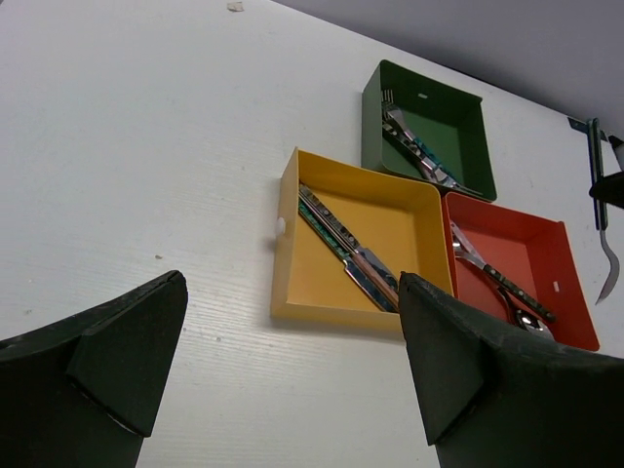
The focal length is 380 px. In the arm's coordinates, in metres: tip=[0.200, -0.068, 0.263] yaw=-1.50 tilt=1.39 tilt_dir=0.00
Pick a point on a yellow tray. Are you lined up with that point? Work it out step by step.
Yellow tray: at (400, 210)
Spot straight below the gripper: (203, 374)
Error right in the image ≈ 0.238 m
Error up in the image ≈ 0.228 m
Image right, in the arm's axes = (cos(yaw), sin(yaw)) = (cos(-1.50), sin(-1.50)) = (0.071, -0.997)
Image up, in the arm's axes = (-sin(yaw), cos(yaw)) = (0.997, 0.071)
Move = error right × image right + error up × image up = 0.238 × (0.071, -0.997) + 0.228 × (0.997, 0.071) = (0.244, -0.221) m
Goal = tip + move = (0.200, -0.068) + (0.244, -0.221) = (0.444, -0.289) m
Length of the move = √(0.244² + (-0.221)²) = 0.329 m
Lined up (within 0.02 m)? 0.329 ≥ 0.02, so no
